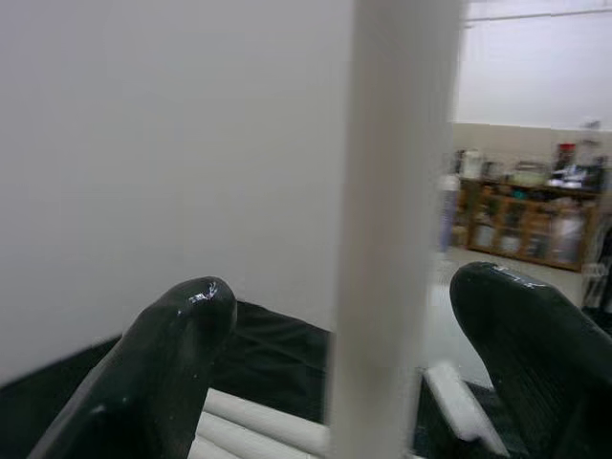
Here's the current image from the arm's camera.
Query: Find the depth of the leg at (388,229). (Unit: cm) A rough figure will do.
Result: 10 cm, roughly.
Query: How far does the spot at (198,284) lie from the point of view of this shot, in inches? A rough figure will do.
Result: Maybe 4 in.
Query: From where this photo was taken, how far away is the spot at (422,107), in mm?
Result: 87 mm or so.
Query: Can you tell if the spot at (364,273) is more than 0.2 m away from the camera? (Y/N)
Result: N
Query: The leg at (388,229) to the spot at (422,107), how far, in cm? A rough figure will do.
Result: Roughly 3 cm.
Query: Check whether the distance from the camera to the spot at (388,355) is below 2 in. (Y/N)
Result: N
